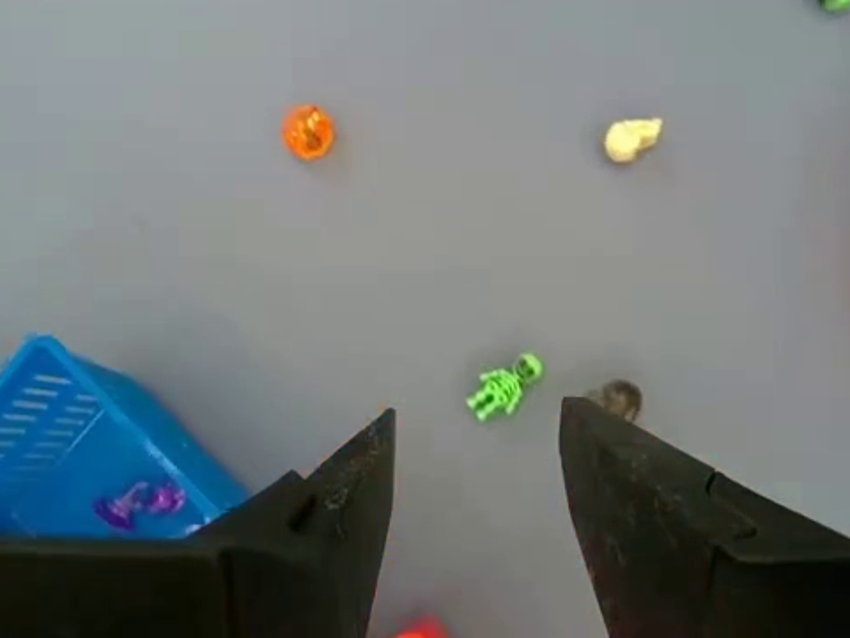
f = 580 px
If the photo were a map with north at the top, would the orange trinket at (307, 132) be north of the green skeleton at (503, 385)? yes
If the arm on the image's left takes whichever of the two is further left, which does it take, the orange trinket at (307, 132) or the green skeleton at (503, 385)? the orange trinket
